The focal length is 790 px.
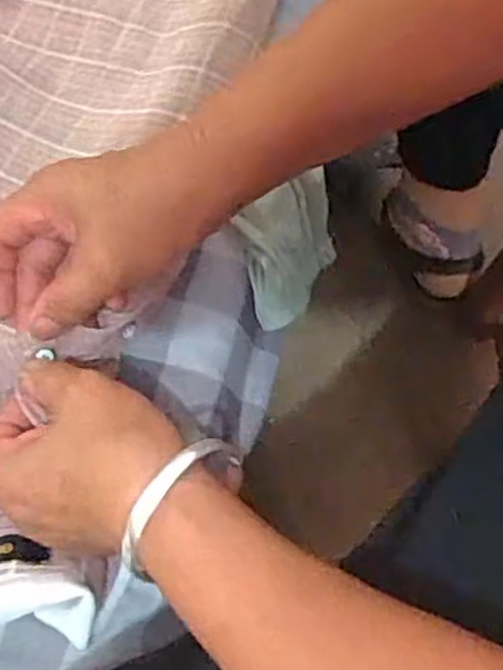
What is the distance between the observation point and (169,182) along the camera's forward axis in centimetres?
33.5

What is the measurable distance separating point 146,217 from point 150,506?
0.405ft

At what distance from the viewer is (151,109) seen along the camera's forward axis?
0.452m

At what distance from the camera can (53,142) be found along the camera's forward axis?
1.549ft

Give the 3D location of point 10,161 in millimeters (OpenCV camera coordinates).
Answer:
(-149, -107, 471)

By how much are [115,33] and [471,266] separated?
16.32 inches

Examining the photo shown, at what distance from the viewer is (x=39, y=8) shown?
0.503 m

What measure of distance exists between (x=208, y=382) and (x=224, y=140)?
6.18 inches

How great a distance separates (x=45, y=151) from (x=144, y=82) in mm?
74

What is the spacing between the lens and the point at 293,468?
0.793 metres

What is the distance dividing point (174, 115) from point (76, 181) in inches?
4.14

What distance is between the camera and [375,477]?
791mm

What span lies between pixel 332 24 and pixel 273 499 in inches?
21.99

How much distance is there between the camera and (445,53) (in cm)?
32.4

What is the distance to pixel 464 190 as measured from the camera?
722 millimetres

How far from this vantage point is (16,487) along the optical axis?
330mm

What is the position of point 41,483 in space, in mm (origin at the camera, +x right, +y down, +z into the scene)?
(-88, 61, 322)

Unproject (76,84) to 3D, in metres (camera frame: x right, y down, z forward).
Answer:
(-0.111, -0.158, 0.486)
